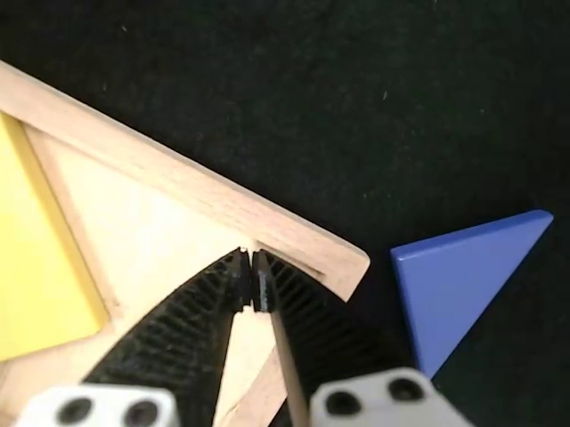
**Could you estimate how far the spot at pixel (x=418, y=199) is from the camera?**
126 millimeters from the camera.

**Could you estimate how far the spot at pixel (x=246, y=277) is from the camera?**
118 millimeters from the camera.

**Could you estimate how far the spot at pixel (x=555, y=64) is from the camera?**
117 millimeters from the camera.

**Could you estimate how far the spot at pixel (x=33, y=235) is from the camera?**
116 millimeters from the camera.

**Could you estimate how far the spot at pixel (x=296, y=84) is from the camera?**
116 millimeters from the camera.

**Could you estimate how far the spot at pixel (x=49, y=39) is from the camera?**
111 millimeters from the camera.

